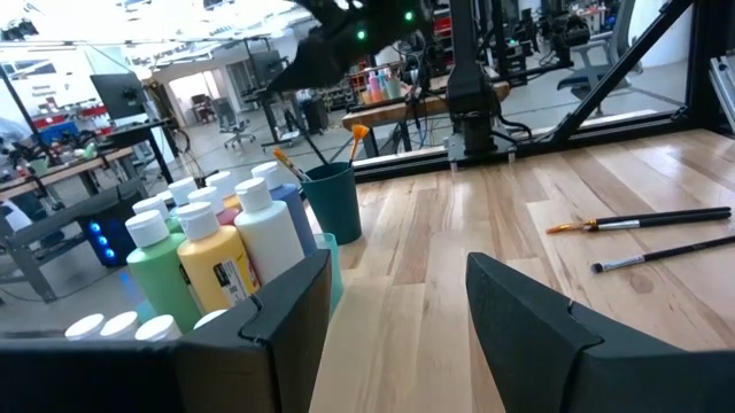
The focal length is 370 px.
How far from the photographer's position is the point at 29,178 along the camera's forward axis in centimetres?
239.0

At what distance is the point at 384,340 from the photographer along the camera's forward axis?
0.31 metres

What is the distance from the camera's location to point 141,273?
0.29 meters

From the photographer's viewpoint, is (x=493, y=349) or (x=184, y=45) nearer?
(x=493, y=349)

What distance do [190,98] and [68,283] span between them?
2.35 m

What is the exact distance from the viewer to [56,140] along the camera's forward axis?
9.199 ft

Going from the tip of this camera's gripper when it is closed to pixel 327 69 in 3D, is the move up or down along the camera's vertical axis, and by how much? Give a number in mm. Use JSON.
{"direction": "up", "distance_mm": 167}

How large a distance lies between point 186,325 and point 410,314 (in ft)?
0.62

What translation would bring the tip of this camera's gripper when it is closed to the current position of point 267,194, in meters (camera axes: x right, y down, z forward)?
(-0.097, -0.032, 0.203)

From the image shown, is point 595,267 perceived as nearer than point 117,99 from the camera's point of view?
Yes

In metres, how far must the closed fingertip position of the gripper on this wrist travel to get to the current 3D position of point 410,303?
0.25

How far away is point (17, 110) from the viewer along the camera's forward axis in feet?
8.56

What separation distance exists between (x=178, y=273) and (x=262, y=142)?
161.79 inches

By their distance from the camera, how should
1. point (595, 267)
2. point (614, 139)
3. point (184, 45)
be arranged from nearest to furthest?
point (595, 267)
point (614, 139)
point (184, 45)

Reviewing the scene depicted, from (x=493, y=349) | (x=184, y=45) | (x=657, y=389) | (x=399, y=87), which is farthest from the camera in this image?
(x=184, y=45)

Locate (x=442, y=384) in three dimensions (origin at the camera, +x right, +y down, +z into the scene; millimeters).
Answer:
(51, 124, 261)

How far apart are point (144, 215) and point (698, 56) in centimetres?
77.1

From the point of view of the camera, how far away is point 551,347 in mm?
65

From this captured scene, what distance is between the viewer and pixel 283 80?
0.40 meters

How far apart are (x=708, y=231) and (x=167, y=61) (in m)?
4.76

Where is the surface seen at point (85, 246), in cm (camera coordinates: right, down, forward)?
(-257.5, 33.1, 332.8)

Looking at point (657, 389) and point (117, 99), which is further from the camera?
point (117, 99)

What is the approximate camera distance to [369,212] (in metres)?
0.55

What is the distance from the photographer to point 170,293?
29.1 cm

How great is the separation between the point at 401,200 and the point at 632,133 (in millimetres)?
375

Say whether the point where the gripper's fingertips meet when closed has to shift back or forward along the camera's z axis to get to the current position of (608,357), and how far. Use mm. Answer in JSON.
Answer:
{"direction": "back", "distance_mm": 56}

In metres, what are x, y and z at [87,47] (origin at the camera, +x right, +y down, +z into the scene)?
(-2.757, -1.585, 3.591)
